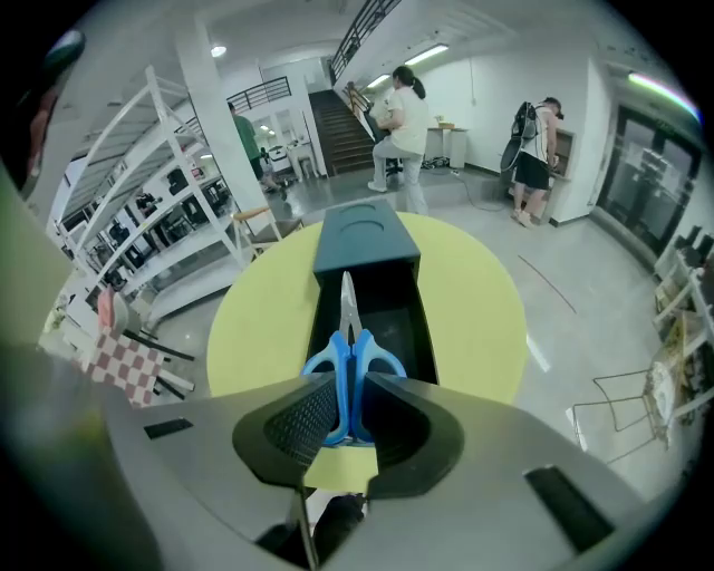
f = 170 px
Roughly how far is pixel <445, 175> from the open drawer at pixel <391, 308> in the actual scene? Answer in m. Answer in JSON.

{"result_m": 2.65}

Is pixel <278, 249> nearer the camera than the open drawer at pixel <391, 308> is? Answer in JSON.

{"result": false}

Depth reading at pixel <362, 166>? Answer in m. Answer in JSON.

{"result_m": 2.75}

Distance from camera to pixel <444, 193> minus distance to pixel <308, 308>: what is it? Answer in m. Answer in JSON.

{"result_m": 1.50}

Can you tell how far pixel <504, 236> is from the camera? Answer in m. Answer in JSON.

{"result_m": 1.35}

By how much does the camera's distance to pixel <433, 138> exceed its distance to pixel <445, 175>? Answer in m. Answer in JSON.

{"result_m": 0.34}

